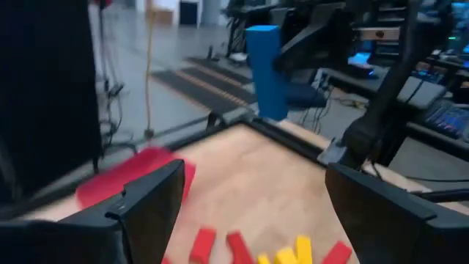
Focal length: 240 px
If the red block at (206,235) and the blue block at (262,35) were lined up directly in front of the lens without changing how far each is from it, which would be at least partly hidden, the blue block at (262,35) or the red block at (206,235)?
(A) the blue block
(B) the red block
(B) the red block
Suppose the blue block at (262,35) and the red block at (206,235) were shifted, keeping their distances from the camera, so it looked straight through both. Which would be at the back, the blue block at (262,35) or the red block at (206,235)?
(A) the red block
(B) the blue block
(A) the red block
